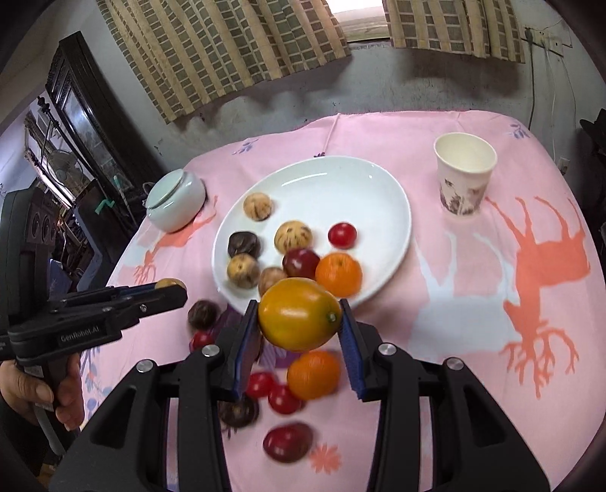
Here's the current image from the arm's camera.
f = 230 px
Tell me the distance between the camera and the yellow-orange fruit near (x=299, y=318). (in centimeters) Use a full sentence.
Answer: The distance between the lens and the yellow-orange fruit near (x=299, y=318) is 9.7 centimetres.
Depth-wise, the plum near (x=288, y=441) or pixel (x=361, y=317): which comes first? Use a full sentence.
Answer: Looking at the plum near (x=288, y=441) and pixel (x=361, y=317), the camera sits closer to the plum near (x=288, y=441).
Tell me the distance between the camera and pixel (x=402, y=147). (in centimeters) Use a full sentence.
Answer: The range from the camera to pixel (x=402, y=147) is 32.1 centimetres.
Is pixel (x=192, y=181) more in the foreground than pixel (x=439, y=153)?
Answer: nope
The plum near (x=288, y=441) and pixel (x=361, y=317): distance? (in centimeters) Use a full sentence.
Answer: Taking depth into account, the plum near (x=288, y=441) and pixel (x=361, y=317) are 13.8 centimetres apart.
